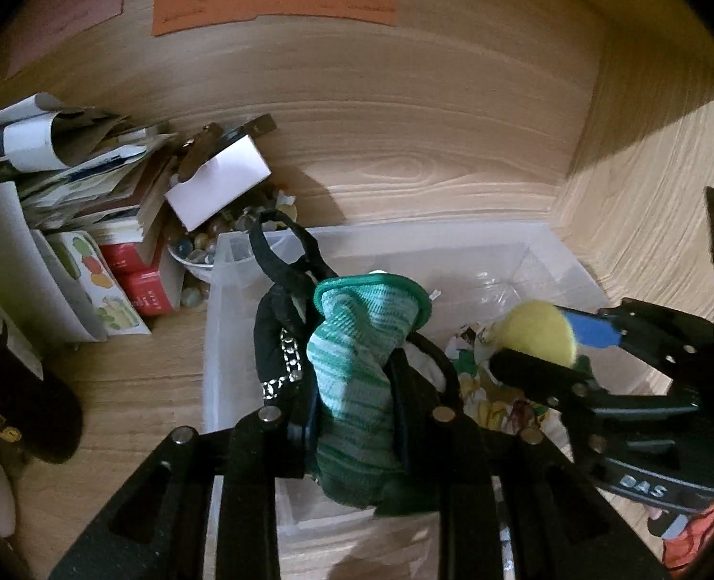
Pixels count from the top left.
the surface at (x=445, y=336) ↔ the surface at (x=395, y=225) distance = 9 cm
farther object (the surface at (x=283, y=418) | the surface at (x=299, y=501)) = the surface at (x=299, y=501)
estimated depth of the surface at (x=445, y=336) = 22 cm
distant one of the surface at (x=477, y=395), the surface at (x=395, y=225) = the surface at (x=395, y=225)
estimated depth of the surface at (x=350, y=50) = 19 cm
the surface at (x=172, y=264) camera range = 19 cm
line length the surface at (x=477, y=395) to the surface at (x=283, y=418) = 13 cm
